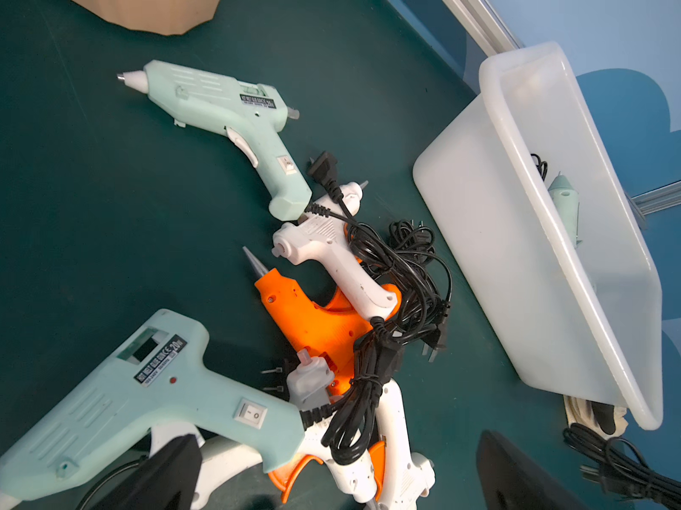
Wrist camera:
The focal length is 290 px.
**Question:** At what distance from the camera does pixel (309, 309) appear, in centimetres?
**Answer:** About 20.5 cm.

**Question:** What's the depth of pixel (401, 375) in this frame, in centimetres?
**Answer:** About 26.9 cm.

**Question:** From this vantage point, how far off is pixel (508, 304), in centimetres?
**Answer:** About 33.0 cm.

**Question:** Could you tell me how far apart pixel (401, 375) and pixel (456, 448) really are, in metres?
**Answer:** About 0.103 m.

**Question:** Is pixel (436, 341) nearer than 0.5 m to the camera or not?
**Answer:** Yes.

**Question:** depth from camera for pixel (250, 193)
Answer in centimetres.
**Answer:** About 22.9 cm.

